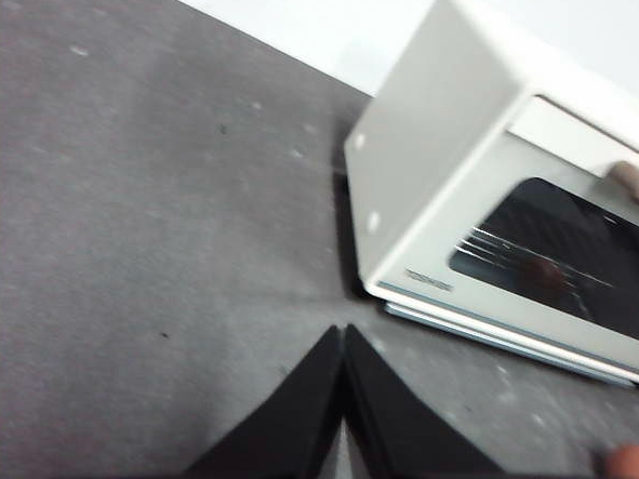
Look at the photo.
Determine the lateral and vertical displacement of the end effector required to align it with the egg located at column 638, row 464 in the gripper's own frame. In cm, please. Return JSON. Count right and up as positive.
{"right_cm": 21.5, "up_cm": -22.3}
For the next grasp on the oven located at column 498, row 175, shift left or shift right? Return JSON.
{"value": "right"}
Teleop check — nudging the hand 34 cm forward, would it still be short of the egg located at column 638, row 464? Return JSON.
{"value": false}
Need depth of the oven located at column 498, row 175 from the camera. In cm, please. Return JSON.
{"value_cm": 29.5}
